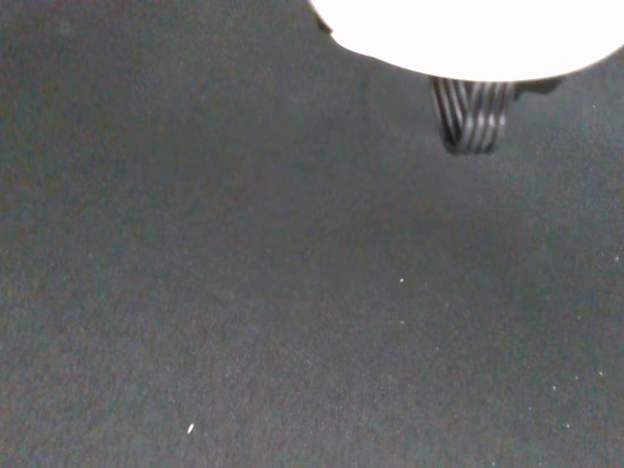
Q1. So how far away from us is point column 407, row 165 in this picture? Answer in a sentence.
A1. Point column 407, row 165 sits 8.3 inches from the camera.

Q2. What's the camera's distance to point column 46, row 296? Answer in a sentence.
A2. The camera sees point column 46, row 296 at a depth of 8.0 inches.

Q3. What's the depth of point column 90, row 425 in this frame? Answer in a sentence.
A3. The depth of point column 90, row 425 is 8.0 inches.

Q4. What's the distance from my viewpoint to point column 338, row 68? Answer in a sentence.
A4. Point column 338, row 68 lies at roughly 8.3 inches from the camera.

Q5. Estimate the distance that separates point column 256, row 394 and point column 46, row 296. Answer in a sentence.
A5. As the crow flies, point column 256, row 394 to point column 46, row 296 is 3.1 inches.

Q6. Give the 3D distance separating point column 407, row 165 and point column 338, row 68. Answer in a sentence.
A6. Going straight from point column 407, row 165 to point column 338, row 68 covers 1.6 inches.

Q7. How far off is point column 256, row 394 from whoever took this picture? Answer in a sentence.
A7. From the viewpoint of this photo, point column 256, row 394 is 8.1 inches away.

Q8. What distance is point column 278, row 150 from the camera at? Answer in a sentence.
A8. From the lens, point column 278, row 150 is about 8.2 inches away.

